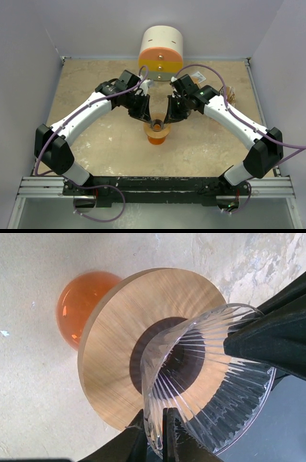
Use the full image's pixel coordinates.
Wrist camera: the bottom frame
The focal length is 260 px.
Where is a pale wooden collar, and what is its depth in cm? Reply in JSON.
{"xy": [114, 343], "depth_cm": 15.4}
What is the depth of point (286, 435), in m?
0.622
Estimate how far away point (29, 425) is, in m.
0.285
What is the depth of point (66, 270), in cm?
25.1
